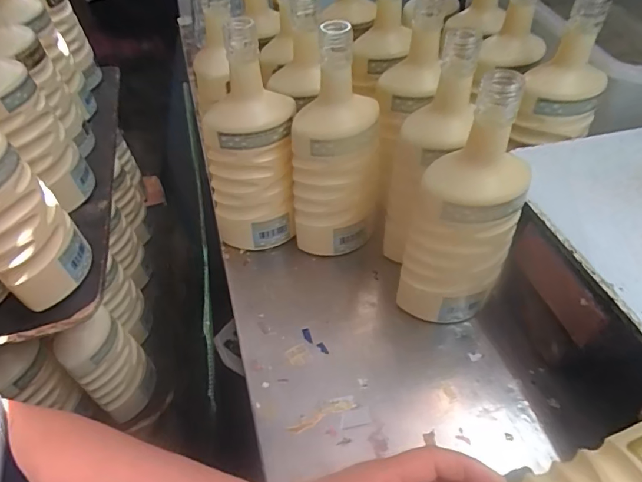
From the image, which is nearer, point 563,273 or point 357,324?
point 563,273

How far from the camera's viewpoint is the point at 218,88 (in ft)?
1.692

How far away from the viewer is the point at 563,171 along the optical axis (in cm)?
45.6

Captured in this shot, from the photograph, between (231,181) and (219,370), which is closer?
(231,181)

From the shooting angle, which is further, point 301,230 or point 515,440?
point 301,230

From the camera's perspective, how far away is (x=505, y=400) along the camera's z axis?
1.380 ft

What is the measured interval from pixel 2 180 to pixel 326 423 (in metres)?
0.356

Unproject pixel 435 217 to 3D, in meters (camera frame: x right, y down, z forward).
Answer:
(0.098, -0.020, 0.387)

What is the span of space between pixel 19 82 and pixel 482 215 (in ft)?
1.598

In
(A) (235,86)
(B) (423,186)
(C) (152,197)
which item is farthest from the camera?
(C) (152,197)

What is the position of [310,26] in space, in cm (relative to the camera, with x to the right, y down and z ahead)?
(-1.1, -22.1, 46.5)

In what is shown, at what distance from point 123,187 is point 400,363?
602 millimetres

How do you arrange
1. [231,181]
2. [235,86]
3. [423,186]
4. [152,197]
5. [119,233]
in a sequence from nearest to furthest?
[423,186]
[235,86]
[231,181]
[119,233]
[152,197]

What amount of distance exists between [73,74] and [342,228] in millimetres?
452

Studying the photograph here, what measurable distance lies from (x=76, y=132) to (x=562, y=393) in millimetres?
668

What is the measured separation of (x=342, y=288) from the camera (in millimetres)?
518

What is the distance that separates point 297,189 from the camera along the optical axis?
49.1 centimetres

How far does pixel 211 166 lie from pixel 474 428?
1.184 feet

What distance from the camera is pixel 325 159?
1.492 ft

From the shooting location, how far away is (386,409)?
0.418 metres

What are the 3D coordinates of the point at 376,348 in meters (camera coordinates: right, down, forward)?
(0.057, 0.111, 0.465)

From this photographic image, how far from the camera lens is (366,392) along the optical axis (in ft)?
1.409

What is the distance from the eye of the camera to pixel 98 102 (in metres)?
0.750
